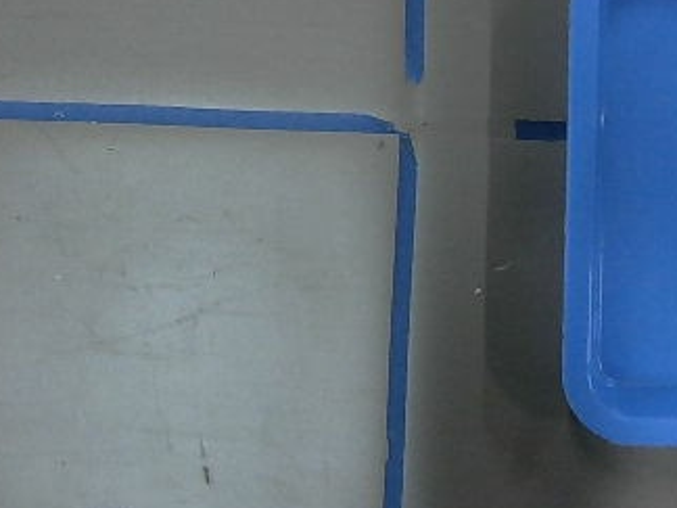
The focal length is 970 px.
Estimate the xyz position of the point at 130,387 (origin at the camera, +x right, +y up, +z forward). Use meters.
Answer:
(-0.113, -0.072, 0.539)

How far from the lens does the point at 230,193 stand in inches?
20.51

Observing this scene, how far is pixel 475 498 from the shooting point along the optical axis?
1.764ft

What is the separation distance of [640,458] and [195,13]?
339mm

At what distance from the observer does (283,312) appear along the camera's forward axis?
52.9 cm

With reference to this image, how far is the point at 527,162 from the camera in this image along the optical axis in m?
0.510

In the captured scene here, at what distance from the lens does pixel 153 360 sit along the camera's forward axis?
1.759 ft

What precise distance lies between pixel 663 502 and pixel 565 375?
0.104 m

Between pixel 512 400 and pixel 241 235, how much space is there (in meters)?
0.172

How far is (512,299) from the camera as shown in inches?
20.51

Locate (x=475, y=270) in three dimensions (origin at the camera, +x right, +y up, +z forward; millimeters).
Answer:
(73, -9, 520)

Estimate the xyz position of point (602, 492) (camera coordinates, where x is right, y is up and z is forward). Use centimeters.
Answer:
(14.3, -12.9, 53.3)

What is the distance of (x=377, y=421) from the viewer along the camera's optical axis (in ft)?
1.753

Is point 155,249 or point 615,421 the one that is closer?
point 615,421

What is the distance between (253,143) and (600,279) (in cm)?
19.9

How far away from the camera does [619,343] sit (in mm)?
519

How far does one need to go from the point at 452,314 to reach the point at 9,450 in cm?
25.5

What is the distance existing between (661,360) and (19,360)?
0.347m

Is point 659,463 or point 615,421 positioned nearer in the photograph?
point 615,421

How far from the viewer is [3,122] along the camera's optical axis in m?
0.522

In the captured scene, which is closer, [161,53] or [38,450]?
[161,53]
